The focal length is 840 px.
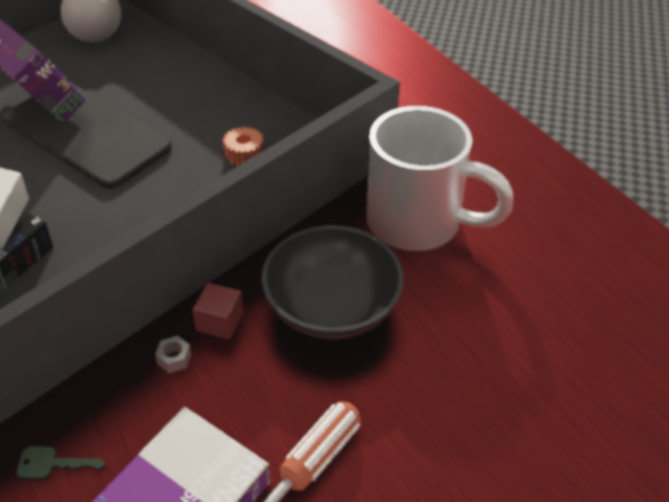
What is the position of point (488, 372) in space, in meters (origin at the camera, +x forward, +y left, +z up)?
(0.545, -0.098, -0.076)

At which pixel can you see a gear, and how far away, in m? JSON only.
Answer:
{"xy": [242, 145], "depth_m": 0.673}

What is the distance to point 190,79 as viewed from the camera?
2.506 feet

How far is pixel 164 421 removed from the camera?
1.694ft

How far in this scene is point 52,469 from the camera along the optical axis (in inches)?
19.40

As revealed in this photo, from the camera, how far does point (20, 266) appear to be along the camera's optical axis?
58.8cm

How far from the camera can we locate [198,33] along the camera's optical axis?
0.793 metres

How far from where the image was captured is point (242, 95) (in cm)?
74.7

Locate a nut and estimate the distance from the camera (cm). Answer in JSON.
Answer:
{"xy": [169, 348], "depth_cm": 54.9}

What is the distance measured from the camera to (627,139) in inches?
71.70

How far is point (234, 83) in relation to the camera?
2.492 feet

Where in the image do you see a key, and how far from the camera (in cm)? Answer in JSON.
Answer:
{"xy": [48, 462], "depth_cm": 49.2}

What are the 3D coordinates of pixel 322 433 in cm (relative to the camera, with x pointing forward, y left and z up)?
(49.1, 0.7, -10.4)
